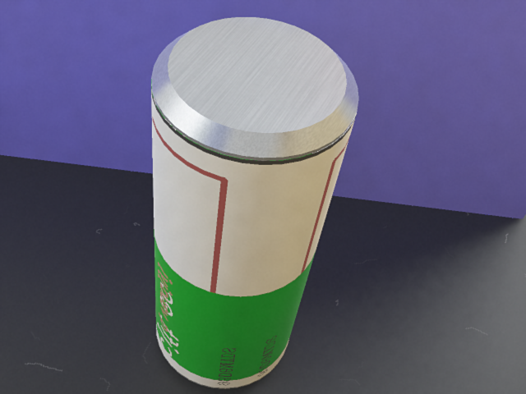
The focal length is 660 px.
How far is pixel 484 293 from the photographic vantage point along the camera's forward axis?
0.961 feet

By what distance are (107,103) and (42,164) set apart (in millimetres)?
53

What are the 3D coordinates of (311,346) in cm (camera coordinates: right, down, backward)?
(2.0, 6.1, -26.6)

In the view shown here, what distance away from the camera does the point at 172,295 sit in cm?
21.1

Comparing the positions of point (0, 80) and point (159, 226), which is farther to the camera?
point (0, 80)

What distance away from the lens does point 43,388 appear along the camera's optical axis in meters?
0.243

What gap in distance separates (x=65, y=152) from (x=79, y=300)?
0.078 metres

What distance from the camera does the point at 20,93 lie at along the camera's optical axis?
28.3 cm

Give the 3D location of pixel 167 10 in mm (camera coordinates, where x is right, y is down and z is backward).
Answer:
(-36, -70, -247)

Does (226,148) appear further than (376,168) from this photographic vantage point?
No

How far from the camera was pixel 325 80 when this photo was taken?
16.5 cm

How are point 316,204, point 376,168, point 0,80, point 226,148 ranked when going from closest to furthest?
point 226,148, point 316,204, point 0,80, point 376,168

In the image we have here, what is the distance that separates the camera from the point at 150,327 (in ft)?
0.865

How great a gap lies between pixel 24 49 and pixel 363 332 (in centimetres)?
18.0

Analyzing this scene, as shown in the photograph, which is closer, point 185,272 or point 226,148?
point 226,148

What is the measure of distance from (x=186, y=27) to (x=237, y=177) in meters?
0.115

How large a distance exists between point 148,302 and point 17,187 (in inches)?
3.41

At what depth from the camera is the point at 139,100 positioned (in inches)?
11.09

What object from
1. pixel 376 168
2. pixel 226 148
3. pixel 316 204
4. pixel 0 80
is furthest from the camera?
pixel 376 168

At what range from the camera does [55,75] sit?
0.898ft

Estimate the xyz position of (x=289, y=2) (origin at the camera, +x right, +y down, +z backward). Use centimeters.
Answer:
(1.0, -7.1, -24.1)

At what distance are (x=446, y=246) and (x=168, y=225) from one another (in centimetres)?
16.7

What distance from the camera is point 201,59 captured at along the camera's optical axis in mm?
165
